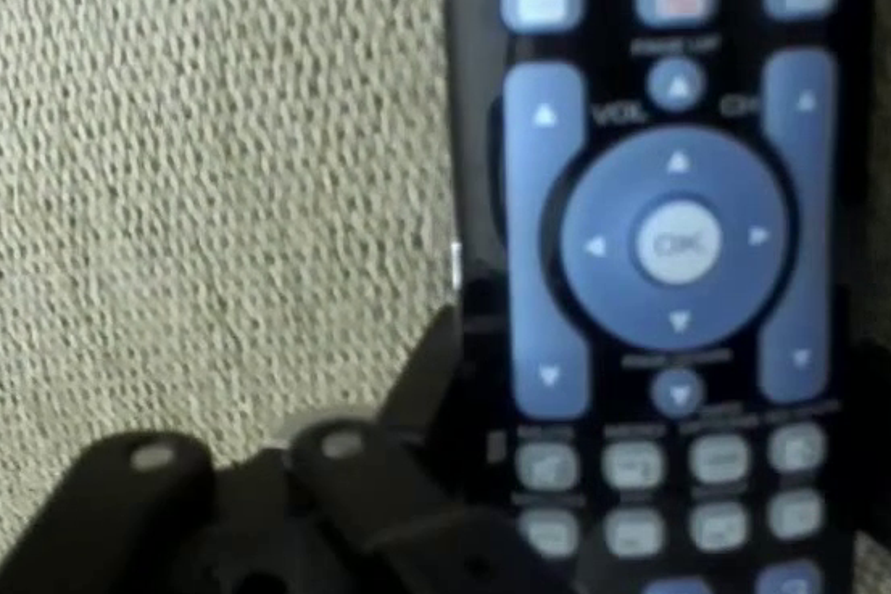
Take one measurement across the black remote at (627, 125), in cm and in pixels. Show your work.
True span ≈ 4.7 cm
Opposite edges: (452, 128), (860, 123)
Span in pixels = sqrt((860 - 452)^2 + (128 - 123)^2) = 408 px
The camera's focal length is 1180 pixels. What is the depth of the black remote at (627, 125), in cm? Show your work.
Depth = focal length * true span / span in pixels = 1180 * 4.7 / 408 = 13.6 cm
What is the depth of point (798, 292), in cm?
14.0
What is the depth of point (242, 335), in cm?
19.7
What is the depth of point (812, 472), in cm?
14.5
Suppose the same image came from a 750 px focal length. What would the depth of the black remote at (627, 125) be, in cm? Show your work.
Depth = focal length * true span / span in pixels = 750 * 4.7 / 408 = 8.6 cm
